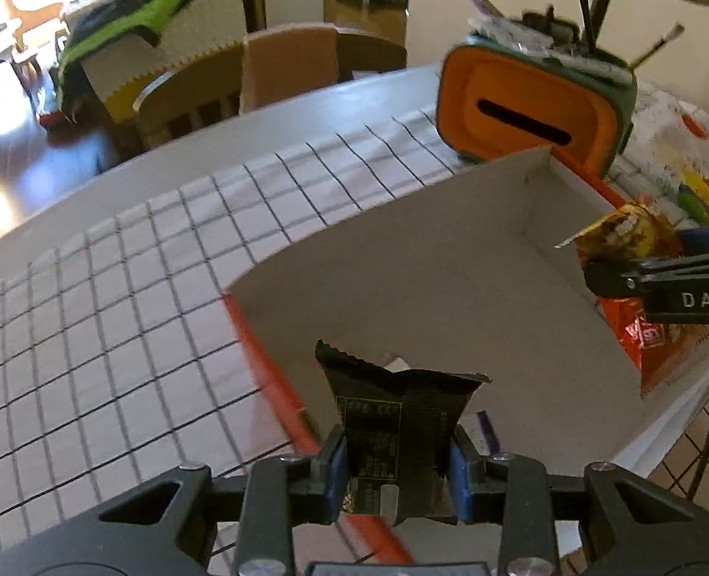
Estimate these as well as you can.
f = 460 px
Compute the depth of the surface at (540, 483) in camera coordinates.
Options: 3.2 inches | 6.9 inches
3.2 inches
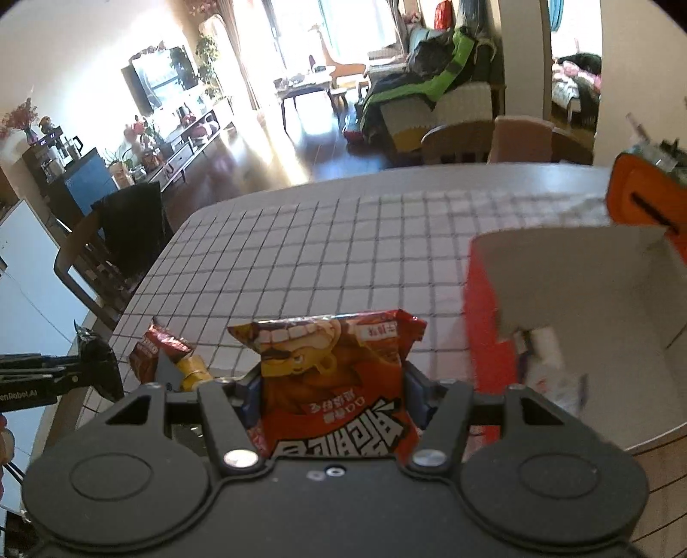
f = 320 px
Compute the depth of the surface at (494, 474) in camera coordinates.
Options: 0.6 inches | 1.0 inches | 3.5 inches | 1.9 inches
1.9 inches
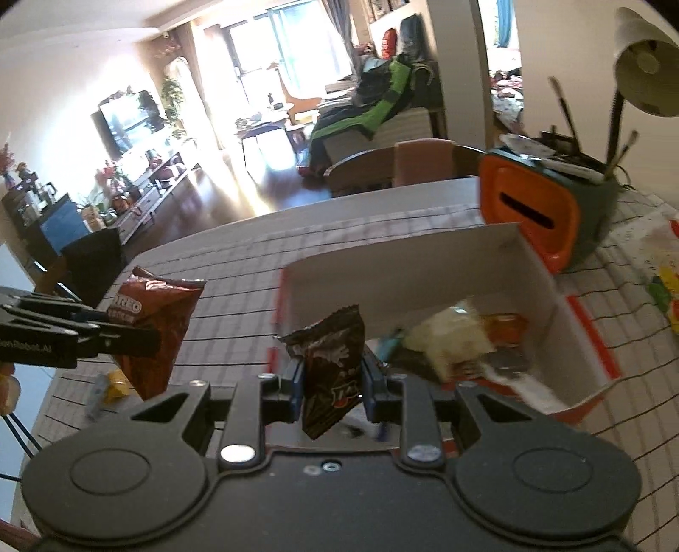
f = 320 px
Compute the depth of the surface at (550, 241) in camera coordinates.
Options: 62.7 inches | 28.9 inches | 13.3 inches | 135.9 inches
13.3 inches
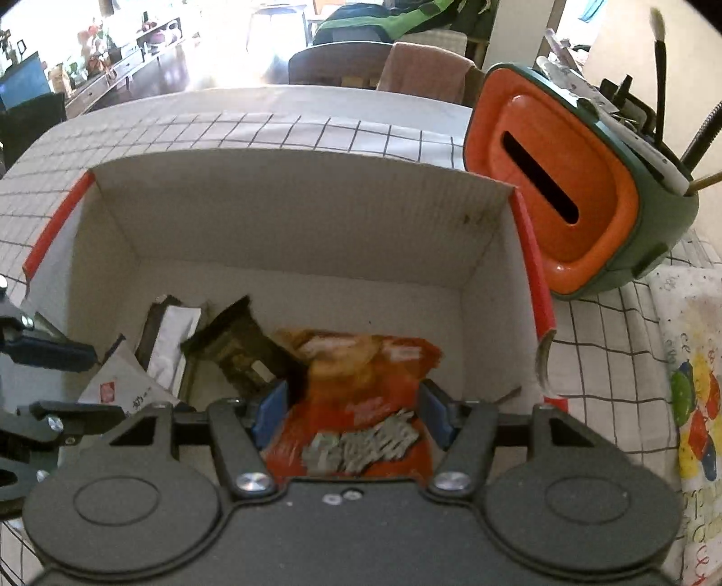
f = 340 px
Compute the depth of the surface at (276, 95) in camera coordinates.
Options: 7.2 inches | 16.0 inches | 4.8 inches | 10.7 inches
16.0 inches
